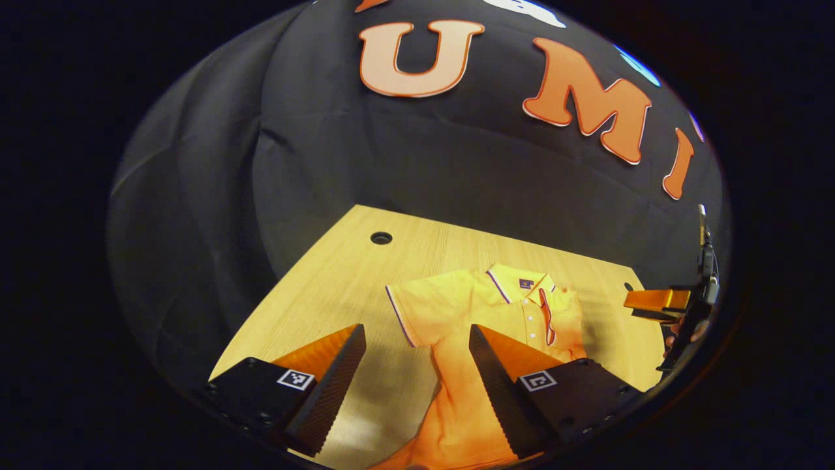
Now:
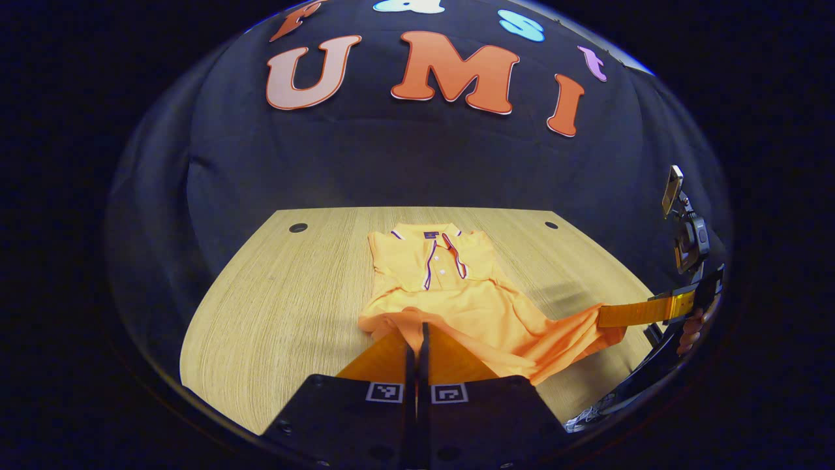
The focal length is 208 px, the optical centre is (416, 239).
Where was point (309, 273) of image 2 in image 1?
[392, 310]
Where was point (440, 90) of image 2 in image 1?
[578, 118]
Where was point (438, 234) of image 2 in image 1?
[534, 284]
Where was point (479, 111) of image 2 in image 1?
[609, 154]
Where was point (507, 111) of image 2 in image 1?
[636, 161]
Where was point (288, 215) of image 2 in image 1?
[369, 214]
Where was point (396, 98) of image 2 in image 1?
[528, 115]
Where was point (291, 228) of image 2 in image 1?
[373, 236]
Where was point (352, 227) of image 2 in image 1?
[443, 253]
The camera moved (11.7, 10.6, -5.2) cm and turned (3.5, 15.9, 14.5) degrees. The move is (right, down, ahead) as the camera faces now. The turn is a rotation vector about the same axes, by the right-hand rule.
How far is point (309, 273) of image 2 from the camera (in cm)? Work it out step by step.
Match in image 1: (392, 310)
Lens distortion: too large to triangulate
Depth ≈ 37.3 cm
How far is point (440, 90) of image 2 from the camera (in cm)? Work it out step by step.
Match in image 1: (578, 118)
Lens distortion: too large to triangulate
Depth ≈ 43.8 cm
